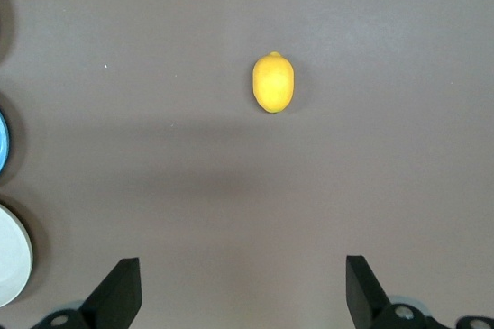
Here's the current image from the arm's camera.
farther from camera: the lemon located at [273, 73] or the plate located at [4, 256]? The plate, it's more distant.
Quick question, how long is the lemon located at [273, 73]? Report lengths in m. Around 0.091 m long.
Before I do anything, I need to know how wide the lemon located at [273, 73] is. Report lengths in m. Approximately 0.061 m.
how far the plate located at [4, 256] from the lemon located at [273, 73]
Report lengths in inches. Just about 23.2 in.
